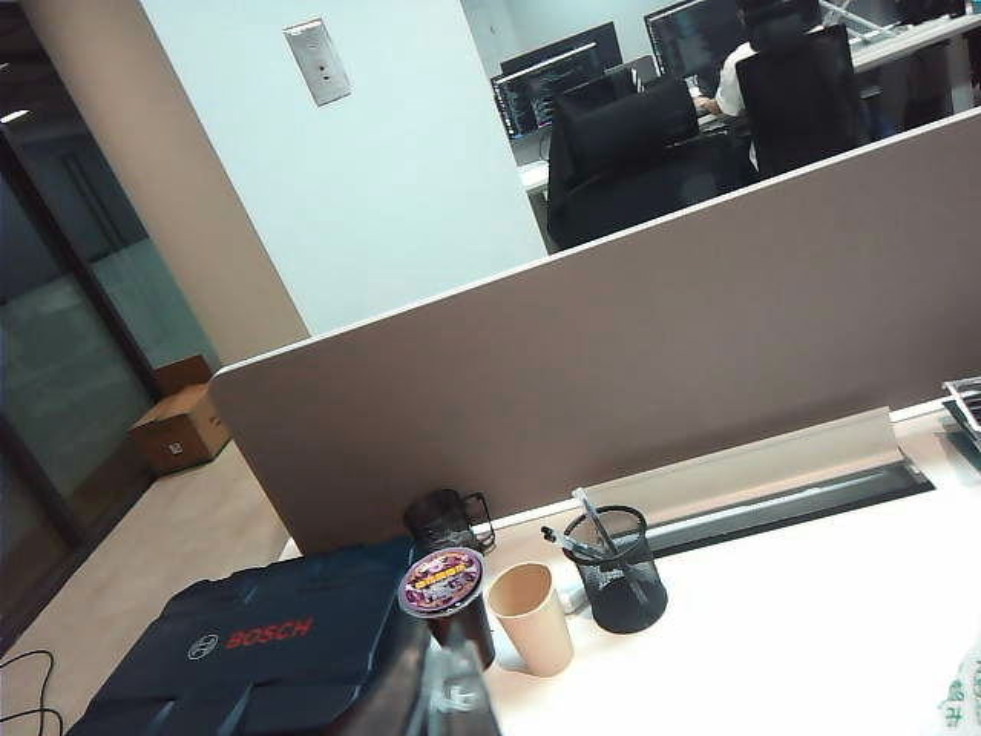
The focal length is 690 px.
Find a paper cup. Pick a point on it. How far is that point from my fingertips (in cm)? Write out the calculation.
Where the fingertips would meet: at (435, 648), depth ≈ 9.5 cm
Paper cup: at (532, 618), depth ≈ 66.8 cm
Ahead = object depth - fingertip depth = 66.8 - 9.5 = 57.3 cm
Right of the fingertips ≈ 3.7 cm
Down from the fingertips ≈ 20.1 cm
Distance = √(ahead² + right² + down²) = √(57.3² + 3.7² + 20.1²) = 60.8 cm
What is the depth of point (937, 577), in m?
0.646
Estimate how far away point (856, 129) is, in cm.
296.3
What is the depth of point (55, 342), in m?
3.433
